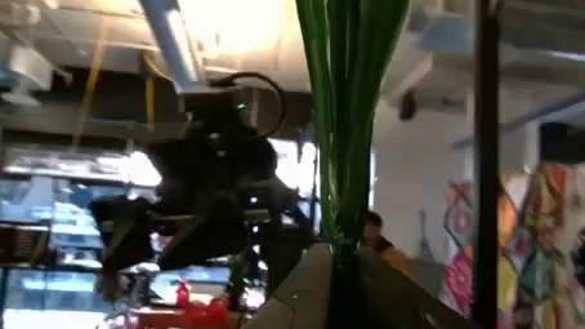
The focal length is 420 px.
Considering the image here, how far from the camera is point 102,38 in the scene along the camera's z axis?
14.349 ft

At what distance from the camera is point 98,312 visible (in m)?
4.26

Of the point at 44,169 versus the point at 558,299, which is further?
the point at 44,169

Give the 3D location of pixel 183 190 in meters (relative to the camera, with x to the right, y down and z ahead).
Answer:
(-0.101, 0.024, 0.391)

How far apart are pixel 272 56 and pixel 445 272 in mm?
2649

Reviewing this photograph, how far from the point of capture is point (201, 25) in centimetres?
380.7

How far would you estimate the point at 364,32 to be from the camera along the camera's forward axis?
93mm

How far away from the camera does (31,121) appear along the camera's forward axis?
4.75 m

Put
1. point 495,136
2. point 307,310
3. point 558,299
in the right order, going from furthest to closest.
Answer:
point 558,299 → point 495,136 → point 307,310

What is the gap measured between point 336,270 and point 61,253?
15.237ft

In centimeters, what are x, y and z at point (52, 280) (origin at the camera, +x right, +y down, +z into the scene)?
(-247.3, 119.5, 425.6)

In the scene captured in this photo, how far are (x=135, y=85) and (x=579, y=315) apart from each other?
4.74 metres

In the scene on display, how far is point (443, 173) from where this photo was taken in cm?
464.9

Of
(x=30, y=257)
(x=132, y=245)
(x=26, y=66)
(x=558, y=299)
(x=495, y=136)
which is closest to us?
(x=132, y=245)

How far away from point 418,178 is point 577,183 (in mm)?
2236

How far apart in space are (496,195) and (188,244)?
0.59 meters

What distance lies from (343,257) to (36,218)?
5.07 metres

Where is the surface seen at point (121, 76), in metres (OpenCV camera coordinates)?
(-1.989, -1.015, 4.987)

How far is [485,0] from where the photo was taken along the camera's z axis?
803 mm

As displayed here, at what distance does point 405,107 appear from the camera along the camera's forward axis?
5079 millimetres

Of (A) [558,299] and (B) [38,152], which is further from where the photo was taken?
(B) [38,152]

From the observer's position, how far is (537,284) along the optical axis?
2.59 m
